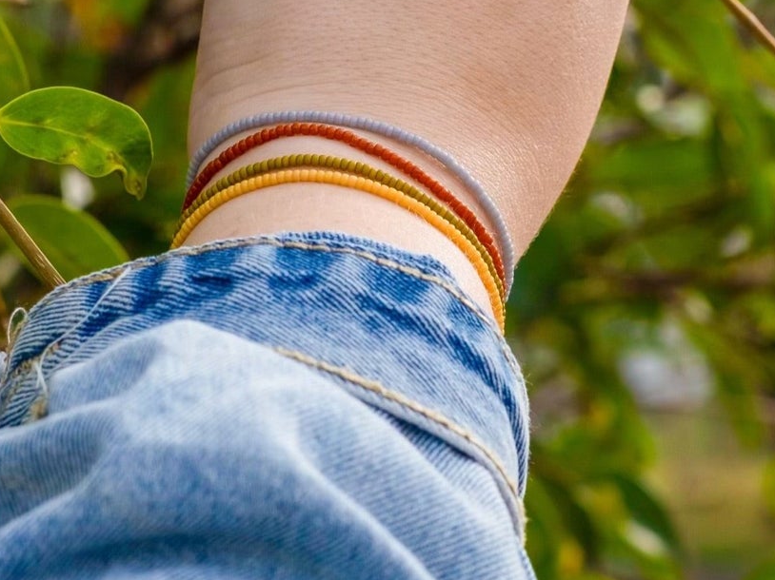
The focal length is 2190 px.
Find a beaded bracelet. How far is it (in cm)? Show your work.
Position in the image: (359, 185)
Endpoints: (200, 202), (486, 260)
Span in pixels = √((486 - 200)² + (260 - 202)²) = 292 px
Real span ≈ 5.1 cm
Distance from the camera = focal length × real span / span in pixels = 2190 × 5.1 / 292 = 38.2 cm
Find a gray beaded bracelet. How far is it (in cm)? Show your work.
Position in the image: (374, 130)
Endpoints: (231, 122), (501, 212)
Span in pixels = √((501 - 231)² + (212 - 122)²) = 285 px
Real span ≈ 5.1 cm
Distance from the camera = focal length × real span / span in pixels = 2190 × 5.1 / 285 = 39.2 cm
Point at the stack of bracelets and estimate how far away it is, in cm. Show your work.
Position in the image: (358, 177)
Endpoints: (204, 144), (506, 226)
Span in pixels = √((506 - 204)² + (226 - 144)²) = 313 px
Real span ≈ 5.6 cm
Distance from the camera = focal length × real span / span in pixels = 2190 × 5.6 / 313 = 39.2 cm
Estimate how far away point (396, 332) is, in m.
0.36
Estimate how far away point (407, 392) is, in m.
0.36
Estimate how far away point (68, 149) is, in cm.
40.1
